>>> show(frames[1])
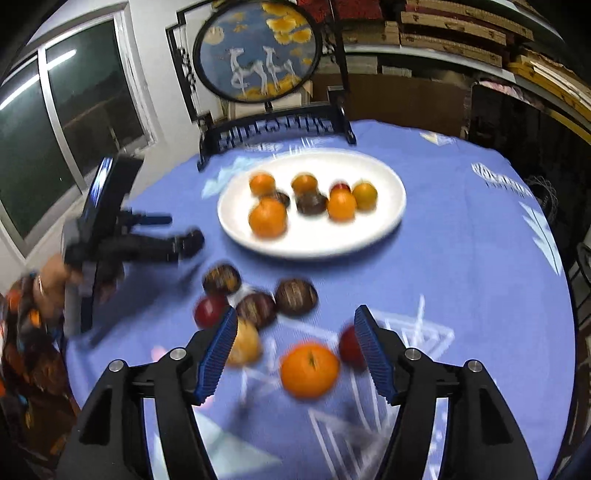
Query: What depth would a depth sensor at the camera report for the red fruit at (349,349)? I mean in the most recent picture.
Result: 5.9 in
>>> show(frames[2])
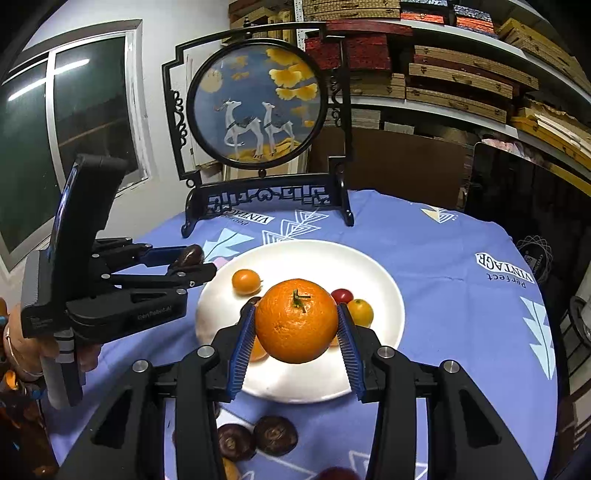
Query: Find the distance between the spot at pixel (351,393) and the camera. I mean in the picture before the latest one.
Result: 5.9 in
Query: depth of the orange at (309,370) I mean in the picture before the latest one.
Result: 5.4 in
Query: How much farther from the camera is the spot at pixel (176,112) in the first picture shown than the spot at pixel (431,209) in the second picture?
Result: 22.9 in
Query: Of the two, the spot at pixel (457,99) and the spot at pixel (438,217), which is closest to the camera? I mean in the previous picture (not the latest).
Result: The spot at pixel (438,217)
